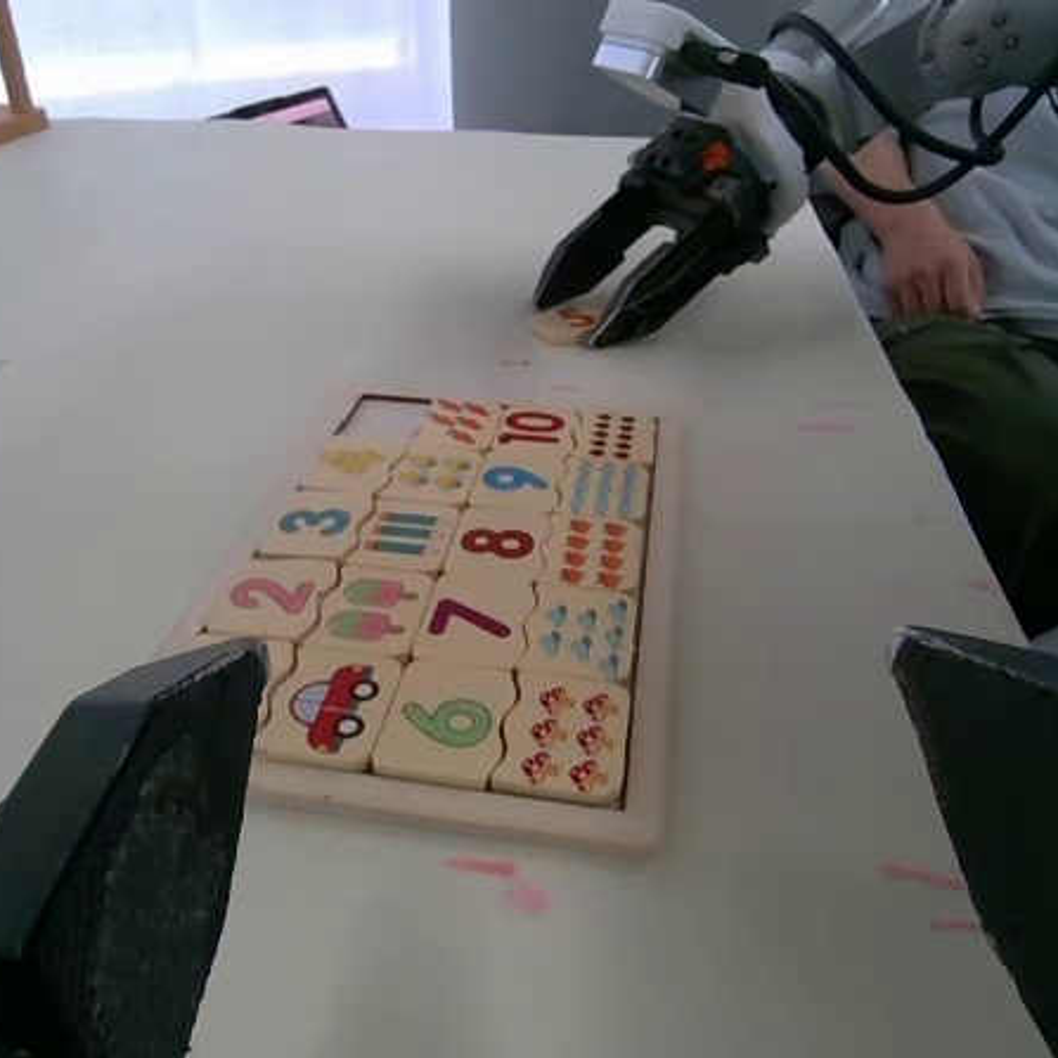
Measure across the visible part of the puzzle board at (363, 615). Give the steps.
Real size ≈ 12.5 cm
Edge pixels: (195, 605), (667, 634)
Size in pixels = sqrt((667 - 195)^2 + (634 - 605)^2) = 473 px
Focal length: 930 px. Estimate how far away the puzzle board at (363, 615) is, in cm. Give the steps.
Distance = focal length * real size / size in pixels = 930 * 12.5 / 473 = 24.6 cm
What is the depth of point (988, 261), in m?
0.918
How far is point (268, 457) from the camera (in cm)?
32.0
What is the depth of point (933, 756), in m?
0.094
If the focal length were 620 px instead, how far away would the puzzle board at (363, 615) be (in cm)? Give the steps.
Distance = focal length * real size / size in pixels = 620 * 12.5 / 473 = 16.4 cm
